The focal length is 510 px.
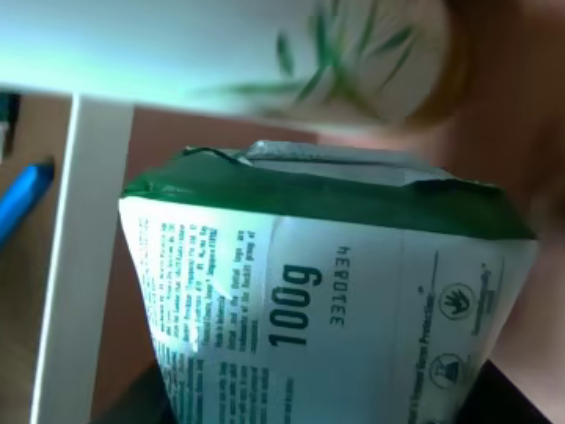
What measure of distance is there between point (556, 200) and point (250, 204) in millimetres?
105

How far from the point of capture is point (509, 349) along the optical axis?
0.457 ft

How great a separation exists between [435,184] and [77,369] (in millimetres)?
88

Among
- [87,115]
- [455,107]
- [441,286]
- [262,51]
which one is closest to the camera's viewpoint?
[441,286]

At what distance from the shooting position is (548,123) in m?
0.13

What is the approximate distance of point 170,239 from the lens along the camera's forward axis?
6.4 cm

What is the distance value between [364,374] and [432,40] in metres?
0.09

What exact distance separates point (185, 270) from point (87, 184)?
5.2 cm

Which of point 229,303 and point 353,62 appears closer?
point 229,303

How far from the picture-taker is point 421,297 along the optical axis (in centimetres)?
6.0

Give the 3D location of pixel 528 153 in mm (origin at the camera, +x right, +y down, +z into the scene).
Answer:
(69, -16, 136)

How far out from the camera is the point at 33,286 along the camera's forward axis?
0.909 feet

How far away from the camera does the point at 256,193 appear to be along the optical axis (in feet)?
0.21

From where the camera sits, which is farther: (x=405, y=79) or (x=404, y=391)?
(x=405, y=79)

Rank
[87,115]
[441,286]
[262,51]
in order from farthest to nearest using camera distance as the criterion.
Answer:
[87,115], [262,51], [441,286]

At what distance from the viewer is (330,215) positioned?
0.198 feet

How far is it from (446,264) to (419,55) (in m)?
0.07

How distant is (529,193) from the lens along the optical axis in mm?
136

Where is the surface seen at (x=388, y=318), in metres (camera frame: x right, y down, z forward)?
(0.013, 0.013, 0.062)

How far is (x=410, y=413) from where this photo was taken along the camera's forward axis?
0.07 m

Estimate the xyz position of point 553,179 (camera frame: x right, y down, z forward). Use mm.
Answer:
(74, -9, 133)

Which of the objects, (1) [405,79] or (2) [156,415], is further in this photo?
(1) [405,79]

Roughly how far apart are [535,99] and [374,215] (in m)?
0.10
